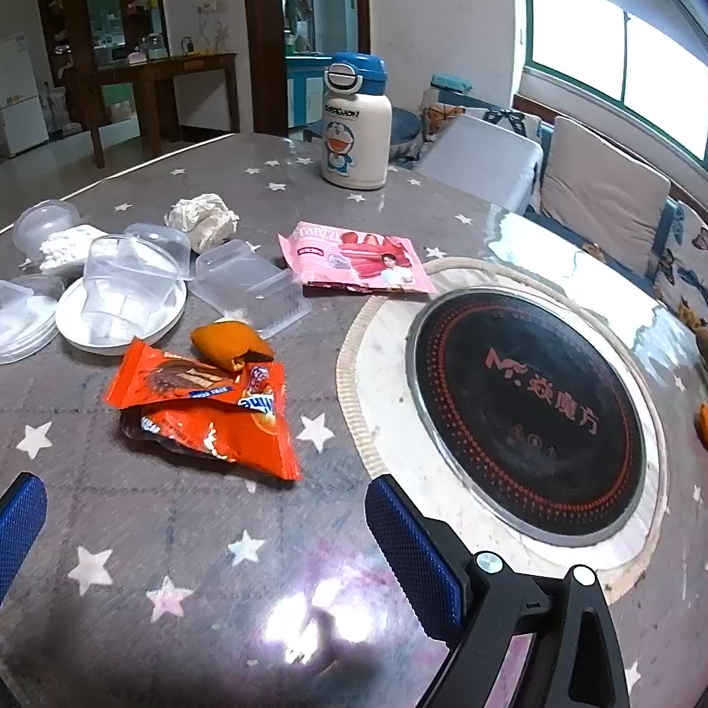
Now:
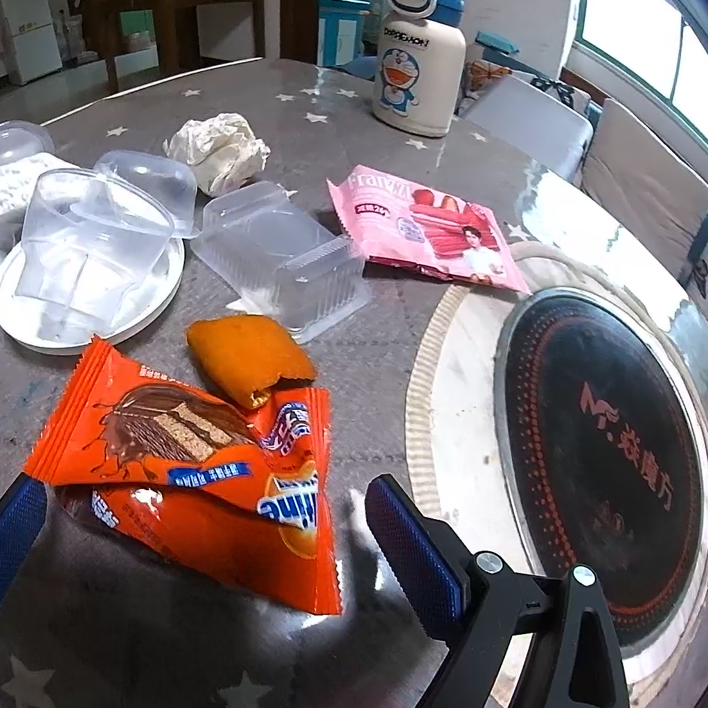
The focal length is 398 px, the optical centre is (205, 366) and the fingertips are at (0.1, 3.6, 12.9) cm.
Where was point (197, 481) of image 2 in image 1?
[205, 395]
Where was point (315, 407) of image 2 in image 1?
[274, 370]
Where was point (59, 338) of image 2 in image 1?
[108, 343]
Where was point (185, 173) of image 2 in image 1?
[183, 237]
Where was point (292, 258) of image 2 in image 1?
[255, 285]
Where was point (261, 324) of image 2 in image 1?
[237, 325]
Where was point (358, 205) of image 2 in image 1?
[299, 249]
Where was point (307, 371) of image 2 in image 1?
[268, 351]
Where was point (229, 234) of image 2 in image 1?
[213, 276]
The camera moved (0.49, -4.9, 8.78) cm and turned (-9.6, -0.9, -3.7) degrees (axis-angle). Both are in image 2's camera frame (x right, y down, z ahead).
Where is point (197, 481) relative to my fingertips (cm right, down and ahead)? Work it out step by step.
In image 1: (205, 395)
Lens distortion: small
Corrected for the turn = (205, 395) rotated by (9.6, 0.9, 3.7) degrees = (212, 328)
Disparity in y = 328 - 481 = -153 px
Pixels from centre = 328 - 366 = -38 px
Depth = (focal length * move down - pixels from centre * move ahead) / disparity = (398 * (-4.9) - (-38) * 8.78) / (-153) = (-1950.2 - (-333.64)) / (-153) = -1616.56 / (-153) = 10.6 cm
Right of the camera = (x - centre x) * depth / focal length = (197 - 205) * 10.6 / 398 = -0.2 cm
Down from the camera = (y - centre y) * depth / focal length = (481 - 366) * 10.6 / 398 = 3.1 cm
From the fingertips = (right, down, depth) - fingertips = (-0.2, 3.1, 10.6) - (0.1, 3.6, 12.9) = (-0.3, -0.5, -2.3) cm
If I closed now, would that point be between the fingertips? maybe
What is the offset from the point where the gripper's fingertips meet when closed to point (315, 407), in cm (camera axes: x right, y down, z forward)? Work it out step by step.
In image 1: (274, 370)
Lens distortion: small
Corrected for the turn = (274, 370) rotated by (9.6, 0.9, 3.7) degrees = (283, 308)
Disparity in y = 308 - 407 = -99 px
Pixels from centre = 308 - 366 = -58 px
Depth = (focal length * move down - pixels from centre * move ahead) / disparity = (398 * (-4.9) - (-58) * 8.78) / (-99) = (-1950.2 - (-509.24)) / (-99) = -1440.96 / (-99) = 14.6 cm
Right of the camera = (x - centre x) * depth / focal length = (315 - 205) * 14.6 / 398 = 4.0 cm
Down from the camera = (y - centre y) * depth / focal length = (407 - 366) * 14.6 / 398 = 1.5 cm
From the fingertips = (right, down, depth) - fingertips = (4.0, 1.5, 14.6) - (0.1, 3.6, 12.9) = (3.9, -2.1, 1.7) cm
If I closed now, would that point be between the fingertips? no
